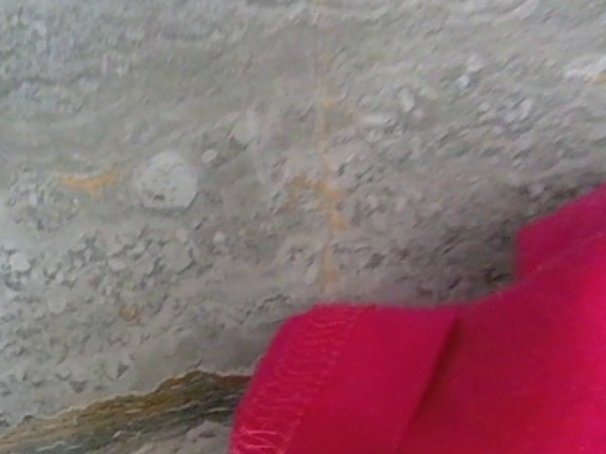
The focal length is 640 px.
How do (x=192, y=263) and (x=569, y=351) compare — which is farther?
(x=192, y=263)

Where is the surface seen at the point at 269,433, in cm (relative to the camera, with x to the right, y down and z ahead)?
(-0.5, 3.2, 9.7)

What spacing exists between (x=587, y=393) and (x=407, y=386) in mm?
25

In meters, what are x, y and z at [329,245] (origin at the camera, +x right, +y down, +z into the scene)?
(0.005, 0.003, 0.115)

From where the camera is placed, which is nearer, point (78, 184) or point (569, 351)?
point (569, 351)

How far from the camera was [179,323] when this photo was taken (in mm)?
112

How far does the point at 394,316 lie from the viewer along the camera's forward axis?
0.10 metres

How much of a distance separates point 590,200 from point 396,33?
4.3cm

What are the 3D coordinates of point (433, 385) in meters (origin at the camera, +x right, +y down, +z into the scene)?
(0.020, 0.025, 0.100)

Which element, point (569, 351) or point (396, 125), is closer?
point (569, 351)

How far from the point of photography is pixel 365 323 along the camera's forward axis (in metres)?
0.10

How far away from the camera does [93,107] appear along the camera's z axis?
10.9 cm

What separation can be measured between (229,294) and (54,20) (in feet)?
0.18

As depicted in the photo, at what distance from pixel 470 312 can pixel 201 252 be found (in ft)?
0.15

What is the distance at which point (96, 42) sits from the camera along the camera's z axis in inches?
4.26

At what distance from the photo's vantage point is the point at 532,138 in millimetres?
118

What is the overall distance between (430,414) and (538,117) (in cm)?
5.8

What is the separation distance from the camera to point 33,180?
10.8 cm

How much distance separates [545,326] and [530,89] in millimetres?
49

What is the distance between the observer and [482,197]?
0.386 feet

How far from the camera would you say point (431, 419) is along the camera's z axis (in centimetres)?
9.7
